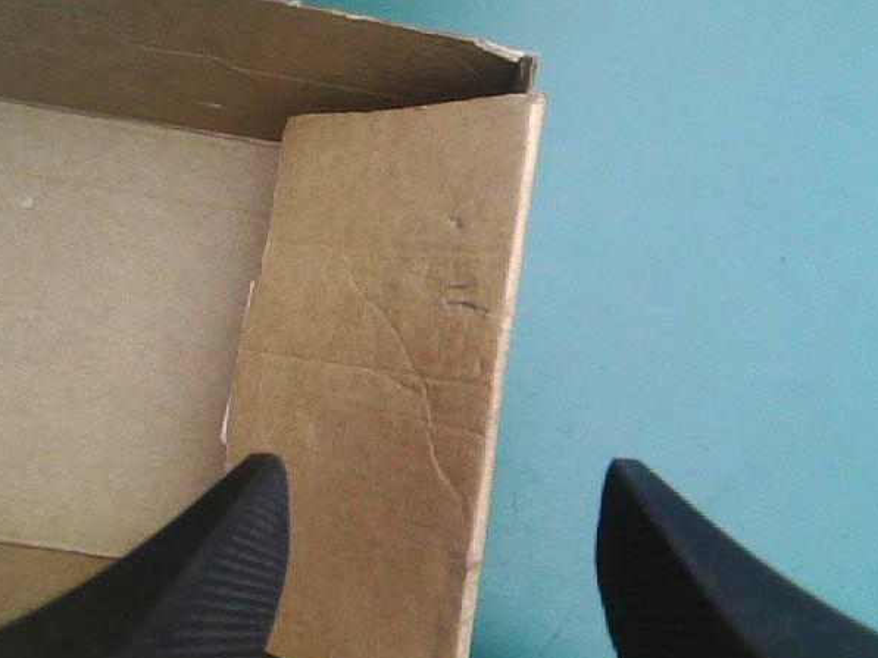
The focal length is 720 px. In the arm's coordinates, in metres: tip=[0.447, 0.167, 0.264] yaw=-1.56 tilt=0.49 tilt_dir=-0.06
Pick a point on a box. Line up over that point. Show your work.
Box: at (247, 207)
Where the gripper would land: (421, 448)
Error right in the image ≈ -0.073 m
Error up in the image ≈ 0.095 m
Image right, in the arm's axes = (cos(yaw), sin(yaw)) = (cos(-1.56), sin(-1.56)) = (0.011, -1.000)
Image up, in the arm's axes = (-sin(yaw), cos(yaw)) = (1.000, 0.011)
Move = error right * image right + error up * image up = -0.073 * (0.011, -1.000) + 0.095 * (1.000, 0.011) = (0.094, 0.074) m
Target = tip + move = (0.447, 0.167) + (0.094, 0.074) = (0.541, 0.241) m
Distance to move = sqrt(0.094^2 + 0.074^2) = 0.120 m
Lined up to begin with (within 0.02 m)? 0.120 >= 0.02, so no
